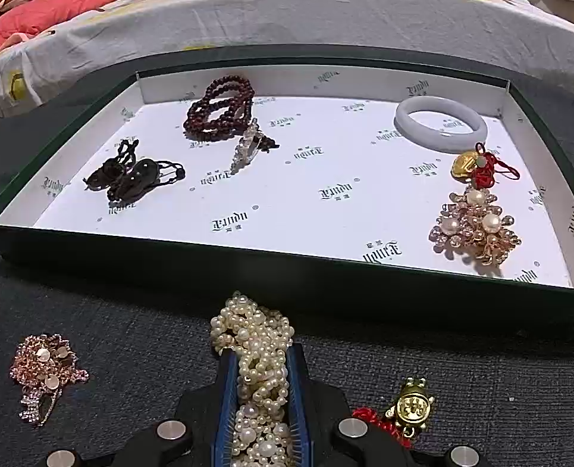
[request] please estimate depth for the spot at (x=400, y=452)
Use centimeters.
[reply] Approx. 6.6 cm.
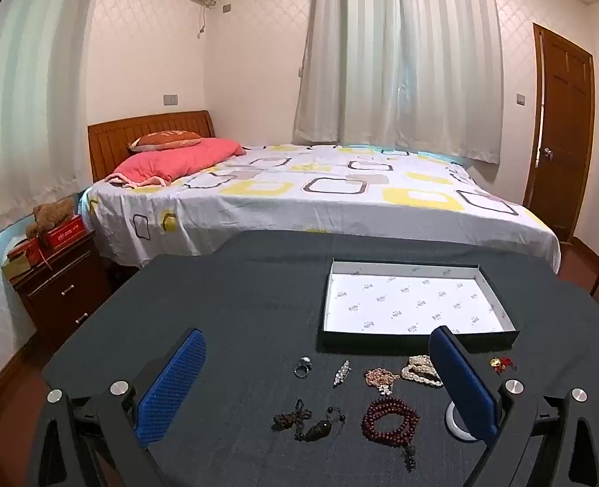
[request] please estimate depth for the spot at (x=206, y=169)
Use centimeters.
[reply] Approx. 138.2 cm.
